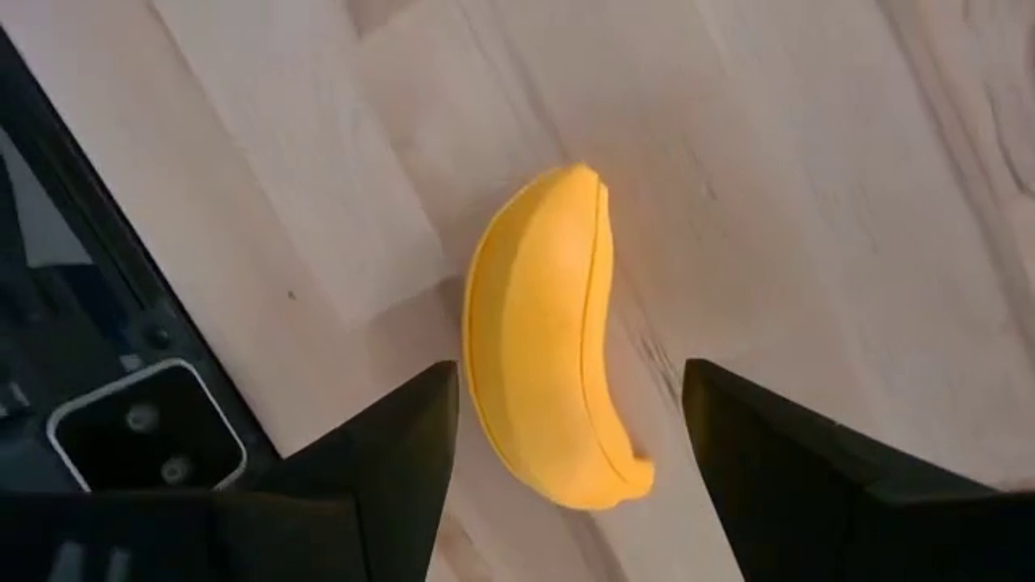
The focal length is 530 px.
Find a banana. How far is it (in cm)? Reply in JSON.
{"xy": [537, 293], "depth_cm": 11.9}
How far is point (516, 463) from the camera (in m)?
0.130
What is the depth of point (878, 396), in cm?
14.3
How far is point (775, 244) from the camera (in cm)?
13.7
